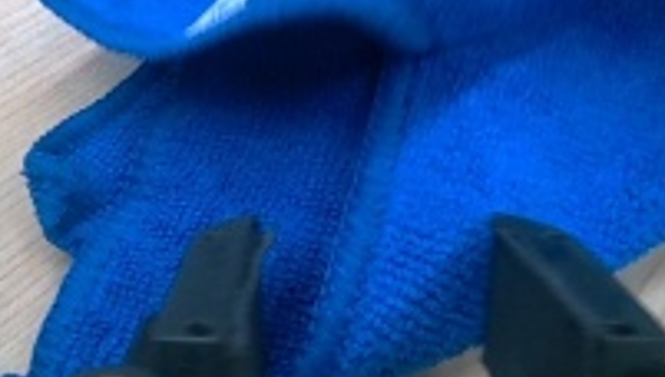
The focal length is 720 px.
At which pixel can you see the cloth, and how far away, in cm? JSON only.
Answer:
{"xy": [593, 51], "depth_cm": 13.2}

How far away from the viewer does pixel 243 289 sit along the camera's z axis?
81 mm

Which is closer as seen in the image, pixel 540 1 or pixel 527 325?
pixel 527 325

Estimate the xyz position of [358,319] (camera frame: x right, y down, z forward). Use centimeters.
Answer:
(0.3, 1.7, 9.1)

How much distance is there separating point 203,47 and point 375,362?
0.06 m

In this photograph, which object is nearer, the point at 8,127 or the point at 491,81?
the point at 491,81

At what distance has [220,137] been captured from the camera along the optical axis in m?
0.12

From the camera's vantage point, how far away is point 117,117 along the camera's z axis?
126mm

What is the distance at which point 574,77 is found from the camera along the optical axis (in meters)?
0.12

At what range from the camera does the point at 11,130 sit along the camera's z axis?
146mm

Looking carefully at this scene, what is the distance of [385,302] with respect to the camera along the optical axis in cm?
9.2

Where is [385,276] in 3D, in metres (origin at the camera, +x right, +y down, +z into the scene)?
(0.007, 0.011, 0.093)

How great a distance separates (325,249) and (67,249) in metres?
0.05

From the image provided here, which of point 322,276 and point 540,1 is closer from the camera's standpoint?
point 322,276

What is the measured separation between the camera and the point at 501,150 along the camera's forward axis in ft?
0.36

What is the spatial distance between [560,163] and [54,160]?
0.08 m

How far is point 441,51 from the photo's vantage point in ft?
0.43

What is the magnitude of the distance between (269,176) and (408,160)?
2.1cm
